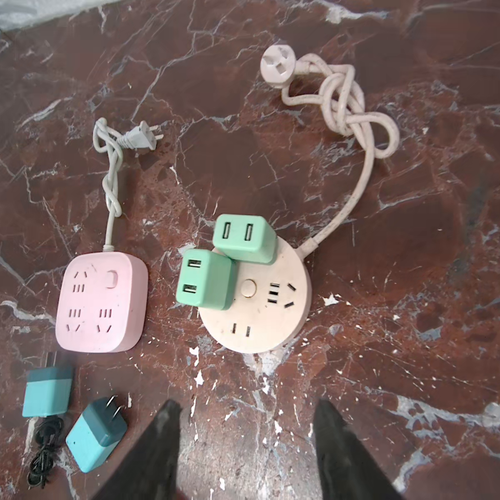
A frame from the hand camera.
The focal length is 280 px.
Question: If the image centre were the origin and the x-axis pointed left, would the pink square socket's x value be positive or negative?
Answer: Positive

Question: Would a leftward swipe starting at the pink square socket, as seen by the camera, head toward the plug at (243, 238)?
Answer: No

